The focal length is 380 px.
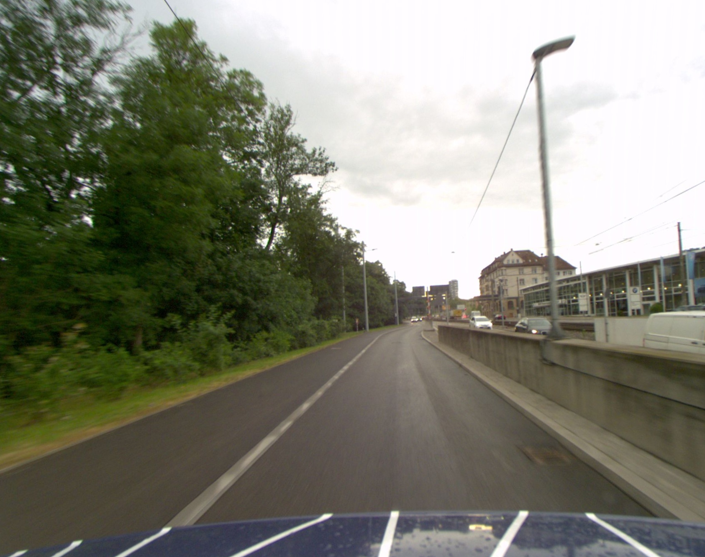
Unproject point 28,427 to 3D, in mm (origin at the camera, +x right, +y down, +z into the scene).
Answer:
(-5813, 2739, 7393)

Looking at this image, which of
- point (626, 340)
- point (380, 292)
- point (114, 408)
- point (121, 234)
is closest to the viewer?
point (114, 408)

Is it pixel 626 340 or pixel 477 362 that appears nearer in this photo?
pixel 477 362

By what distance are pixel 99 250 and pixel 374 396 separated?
37.6ft

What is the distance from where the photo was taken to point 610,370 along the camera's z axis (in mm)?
3762

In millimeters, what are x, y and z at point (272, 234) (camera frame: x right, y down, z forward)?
(-5978, -3244, 31156)

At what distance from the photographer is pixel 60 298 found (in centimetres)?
1189

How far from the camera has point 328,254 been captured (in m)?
41.2

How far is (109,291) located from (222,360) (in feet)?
13.6

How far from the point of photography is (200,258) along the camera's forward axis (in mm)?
17667

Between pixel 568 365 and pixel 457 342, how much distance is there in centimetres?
1039

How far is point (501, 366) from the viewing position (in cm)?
829

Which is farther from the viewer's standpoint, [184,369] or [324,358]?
[324,358]

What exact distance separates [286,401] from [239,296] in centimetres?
1082

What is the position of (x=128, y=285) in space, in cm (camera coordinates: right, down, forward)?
(-733, 32, 1371)

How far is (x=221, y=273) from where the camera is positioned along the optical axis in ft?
67.6

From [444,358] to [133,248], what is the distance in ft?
40.4

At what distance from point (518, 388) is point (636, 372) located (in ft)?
13.0

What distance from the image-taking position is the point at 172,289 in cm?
1637

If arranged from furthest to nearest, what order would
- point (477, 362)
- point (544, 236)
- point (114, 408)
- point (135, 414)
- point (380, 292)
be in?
point (380, 292) > point (477, 362) > point (114, 408) > point (135, 414) > point (544, 236)

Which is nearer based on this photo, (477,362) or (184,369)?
(477,362)

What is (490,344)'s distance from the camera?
922 cm

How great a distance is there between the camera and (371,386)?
9.25 metres
